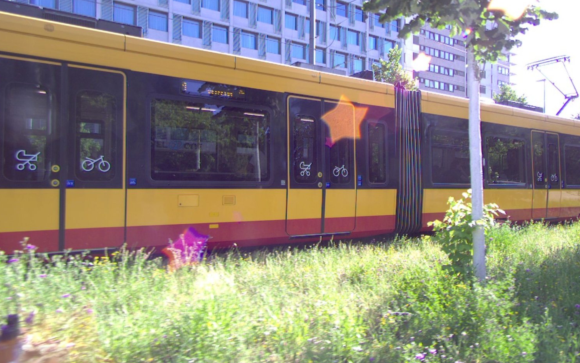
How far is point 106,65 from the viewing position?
201 inches

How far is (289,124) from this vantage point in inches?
259

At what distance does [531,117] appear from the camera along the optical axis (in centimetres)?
1080

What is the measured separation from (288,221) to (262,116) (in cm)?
207

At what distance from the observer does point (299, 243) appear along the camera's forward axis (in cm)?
776

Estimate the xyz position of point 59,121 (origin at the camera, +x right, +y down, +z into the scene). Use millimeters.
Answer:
(-3000, -754, 4924)

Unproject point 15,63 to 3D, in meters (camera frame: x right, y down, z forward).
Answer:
(-3.36, -1.38, 4.60)

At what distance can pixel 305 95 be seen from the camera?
6.82 m

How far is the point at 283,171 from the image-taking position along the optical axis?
6.45m

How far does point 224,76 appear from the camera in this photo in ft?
19.8

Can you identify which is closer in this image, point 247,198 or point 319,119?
point 247,198

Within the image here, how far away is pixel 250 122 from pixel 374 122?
112 inches

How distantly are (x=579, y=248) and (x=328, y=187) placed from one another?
4255mm

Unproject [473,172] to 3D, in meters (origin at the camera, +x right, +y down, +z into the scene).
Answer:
(2.14, -0.10, 4.48)

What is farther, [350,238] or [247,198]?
[350,238]

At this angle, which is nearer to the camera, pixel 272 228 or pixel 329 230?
pixel 272 228

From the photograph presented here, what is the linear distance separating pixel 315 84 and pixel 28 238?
4.94 metres

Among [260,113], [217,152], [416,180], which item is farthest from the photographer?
[416,180]

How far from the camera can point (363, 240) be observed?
27.2 ft

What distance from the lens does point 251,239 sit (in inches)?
252

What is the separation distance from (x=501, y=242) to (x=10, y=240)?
304 inches

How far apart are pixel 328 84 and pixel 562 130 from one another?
8879 mm

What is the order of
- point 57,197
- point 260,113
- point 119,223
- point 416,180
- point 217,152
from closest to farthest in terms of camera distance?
1. point 57,197
2. point 119,223
3. point 217,152
4. point 260,113
5. point 416,180
